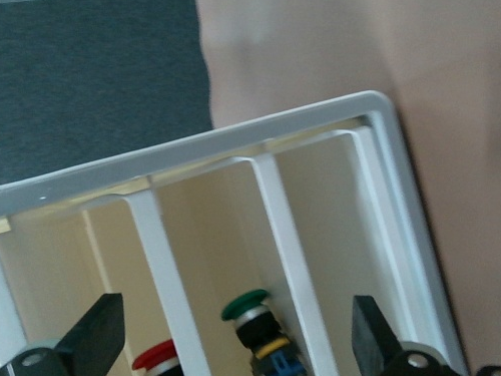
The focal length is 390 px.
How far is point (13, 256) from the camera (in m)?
0.179
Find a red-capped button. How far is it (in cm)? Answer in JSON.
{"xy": [160, 372], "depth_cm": 24.6}
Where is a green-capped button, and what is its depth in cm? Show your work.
Pixel: (264, 344)
Endpoints: (251, 359), (289, 337)
Size in the image = sqrt((289 - 251)^2 + (359 - 337)^2) = 44 px
Real size: about 2.9 cm
Distance from the camera = focal length * real size / size in the image = 390 * 2.9 / 44 = 25.7 cm
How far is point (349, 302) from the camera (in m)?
0.277
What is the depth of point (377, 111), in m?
0.230
